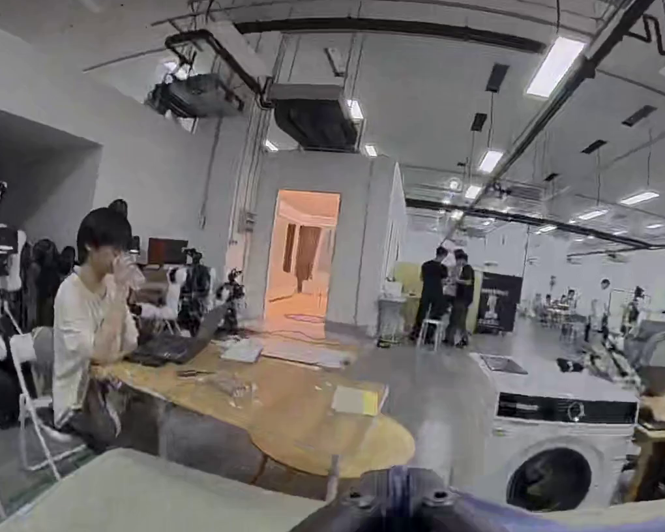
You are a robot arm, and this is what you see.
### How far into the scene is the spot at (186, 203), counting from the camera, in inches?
219.8 inches, roughly.

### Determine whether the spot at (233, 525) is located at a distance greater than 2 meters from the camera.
Nope

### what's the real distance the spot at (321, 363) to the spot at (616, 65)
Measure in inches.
Roughly 256.5 inches in a straight line.

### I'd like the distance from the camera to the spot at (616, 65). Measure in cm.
About 433.0 centimeters from the camera.

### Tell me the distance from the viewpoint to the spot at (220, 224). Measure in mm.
About 5788 millimeters.

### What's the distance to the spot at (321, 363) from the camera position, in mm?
4290 millimeters or so.

